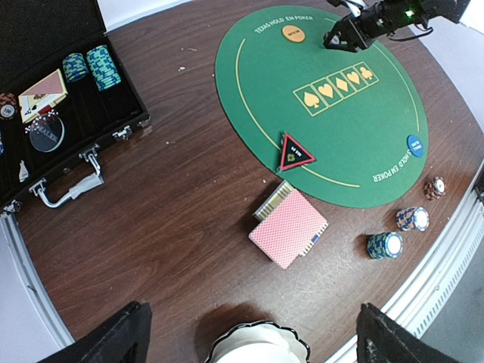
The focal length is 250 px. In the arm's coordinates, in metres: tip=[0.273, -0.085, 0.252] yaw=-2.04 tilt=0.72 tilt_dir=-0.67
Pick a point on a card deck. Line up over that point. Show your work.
Card deck: pixel (44, 92)
Where the gripper would land: (218, 277)
Error right in the picture ≈ -0.310 m
Error up in the picture ≈ 0.257 m
Picture right, in the arm's axes = (cos(yaw), sin(yaw)) = (cos(-2.04), sin(-2.04)) = (-0.452, -0.892)
Picture up, in the arm's axes = (-sin(yaw), cos(yaw)) = (0.892, -0.452)
Move = error right × picture right + error up × picture up = -0.310 × (-0.452, -0.892) + 0.257 × (0.892, -0.452) = (0.369, 0.160) m
Goal = tip + move = (0.273, -0.085) + (0.369, 0.160) = (0.642, 0.075) m
Distance to move = √(0.369² + 0.160²) = 0.402 m
Lined up to begin with (within 0.02 m)? 0.402 ≥ 0.02, so no
